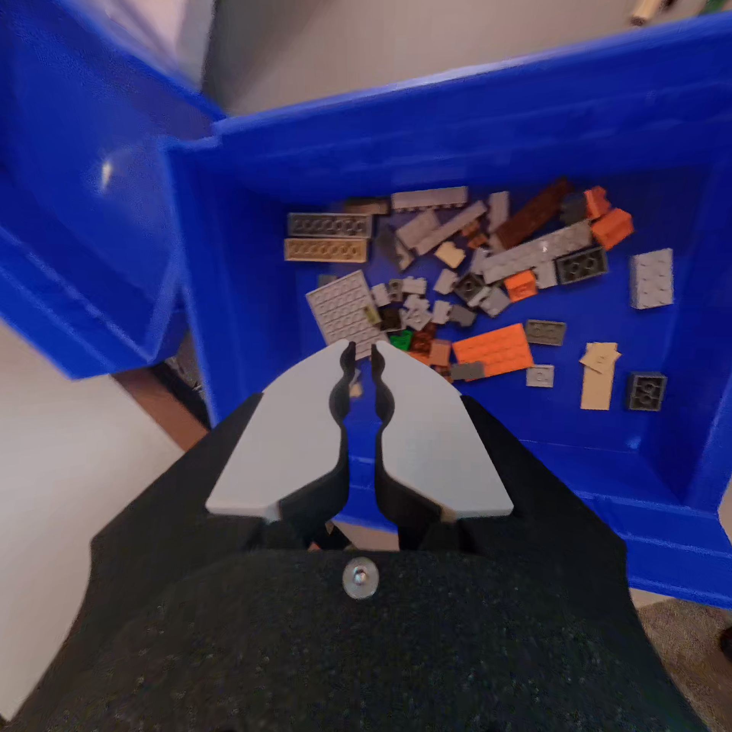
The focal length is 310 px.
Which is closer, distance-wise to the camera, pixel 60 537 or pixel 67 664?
pixel 67 664

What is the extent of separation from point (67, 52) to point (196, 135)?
0.129 meters

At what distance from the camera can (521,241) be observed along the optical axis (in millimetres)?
201

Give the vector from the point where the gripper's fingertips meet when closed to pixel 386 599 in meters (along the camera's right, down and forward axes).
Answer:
(0.004, 0.045, -0.097)

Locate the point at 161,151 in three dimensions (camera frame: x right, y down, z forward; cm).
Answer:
(-9.9, -10.4, 14.8)

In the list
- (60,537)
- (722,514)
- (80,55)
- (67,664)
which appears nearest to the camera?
(67,664)

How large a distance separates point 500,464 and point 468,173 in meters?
0.175

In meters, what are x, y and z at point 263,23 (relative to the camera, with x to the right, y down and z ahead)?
(-0.070, -0.233, 0.209)

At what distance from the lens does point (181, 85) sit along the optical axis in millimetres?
144

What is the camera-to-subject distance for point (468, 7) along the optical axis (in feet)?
0.581

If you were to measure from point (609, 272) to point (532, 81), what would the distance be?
135mm

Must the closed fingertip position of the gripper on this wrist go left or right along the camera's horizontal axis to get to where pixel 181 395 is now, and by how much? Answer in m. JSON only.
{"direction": "left", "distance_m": 0.188}

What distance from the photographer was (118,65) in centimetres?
23.8

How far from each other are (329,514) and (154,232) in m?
0.321

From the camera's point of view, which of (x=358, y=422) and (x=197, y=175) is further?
(x=358, y=422)

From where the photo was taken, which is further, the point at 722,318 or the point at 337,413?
the point at 722,318

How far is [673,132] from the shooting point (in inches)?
5.44

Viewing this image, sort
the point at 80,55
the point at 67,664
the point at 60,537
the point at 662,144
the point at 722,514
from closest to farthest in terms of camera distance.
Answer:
the point at 67,664
the point at 662,144
the point at 722,514
the point at 80,55
the point at 60,537

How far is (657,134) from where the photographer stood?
5.49 inches

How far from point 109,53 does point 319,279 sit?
0.235 meters

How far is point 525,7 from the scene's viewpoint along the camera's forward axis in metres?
0.170

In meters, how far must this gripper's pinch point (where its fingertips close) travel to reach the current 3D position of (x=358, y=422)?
0.148

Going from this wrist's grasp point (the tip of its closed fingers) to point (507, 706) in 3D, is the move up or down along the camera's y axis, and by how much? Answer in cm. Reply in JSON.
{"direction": "down", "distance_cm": 5.1}

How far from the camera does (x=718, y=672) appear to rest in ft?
3.314

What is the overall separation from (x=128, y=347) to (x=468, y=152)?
29.5cm

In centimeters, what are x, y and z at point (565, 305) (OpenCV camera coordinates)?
(13.4, -4.1, 20.6)

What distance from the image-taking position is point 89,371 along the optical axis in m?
0.235
